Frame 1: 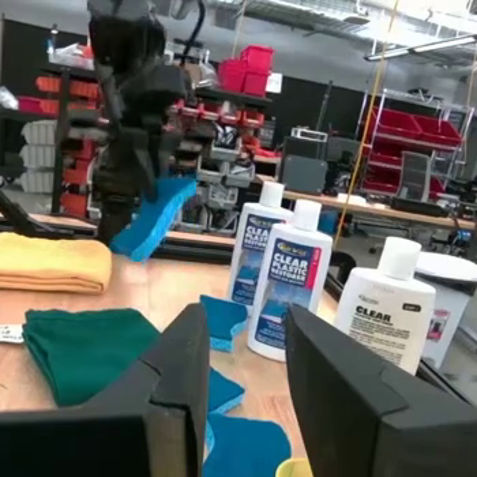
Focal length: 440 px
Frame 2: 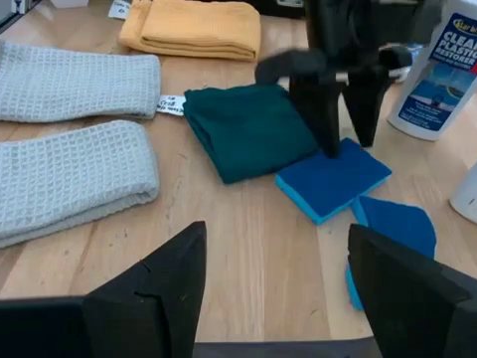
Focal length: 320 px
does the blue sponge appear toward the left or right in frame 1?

left

